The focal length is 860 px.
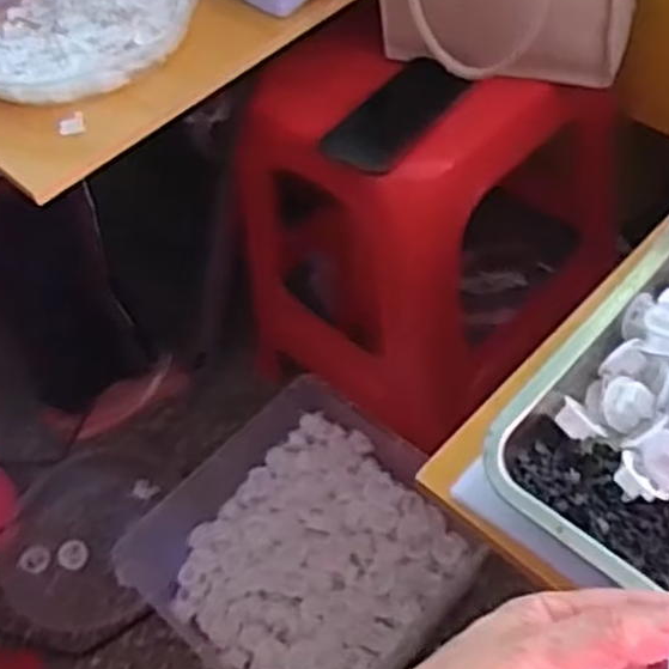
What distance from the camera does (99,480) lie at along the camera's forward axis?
4.420 ft

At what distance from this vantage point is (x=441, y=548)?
1.045 metres

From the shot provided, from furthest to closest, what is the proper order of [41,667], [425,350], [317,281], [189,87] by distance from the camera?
[317,281] > [41,667] > [425,350] > [189,87]

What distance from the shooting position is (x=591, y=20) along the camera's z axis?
30.08 inches

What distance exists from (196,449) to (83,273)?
317 mm

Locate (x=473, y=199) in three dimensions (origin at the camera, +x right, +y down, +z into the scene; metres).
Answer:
(0.138, -0.135, 0.845)

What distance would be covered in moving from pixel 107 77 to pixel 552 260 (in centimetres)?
76.5

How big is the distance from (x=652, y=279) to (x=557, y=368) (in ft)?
0.334

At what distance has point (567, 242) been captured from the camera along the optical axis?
1325 mm

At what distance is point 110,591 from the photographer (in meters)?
1.206

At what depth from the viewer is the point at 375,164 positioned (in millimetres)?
979

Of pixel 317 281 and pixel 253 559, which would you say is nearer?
pixel 253 559

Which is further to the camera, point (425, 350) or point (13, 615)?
point (13, 615)

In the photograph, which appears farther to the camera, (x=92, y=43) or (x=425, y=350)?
(x=425, y=350)

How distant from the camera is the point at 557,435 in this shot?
0.538 m

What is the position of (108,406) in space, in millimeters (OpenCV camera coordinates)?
(-340, 106, 1328)

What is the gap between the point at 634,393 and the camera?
0.528m

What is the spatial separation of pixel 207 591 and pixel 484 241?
665 mm

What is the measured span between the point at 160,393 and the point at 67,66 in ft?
2.013

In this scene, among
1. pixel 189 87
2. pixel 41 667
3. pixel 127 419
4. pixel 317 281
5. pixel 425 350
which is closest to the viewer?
pixel 189 87

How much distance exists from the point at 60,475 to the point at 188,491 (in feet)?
1.034

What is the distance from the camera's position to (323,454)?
1.121 meters

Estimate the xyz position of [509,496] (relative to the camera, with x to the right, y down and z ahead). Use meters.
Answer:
(0.098, 0.090, 0.487)
